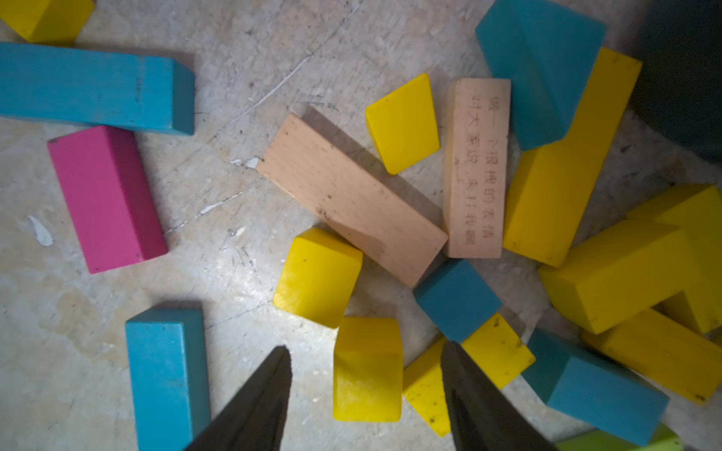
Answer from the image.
[INFO] gripper translation to the small yellow block: 0.1 centimetres to the right, then 1.2 centimetres down, then 0.8 centimetres forward
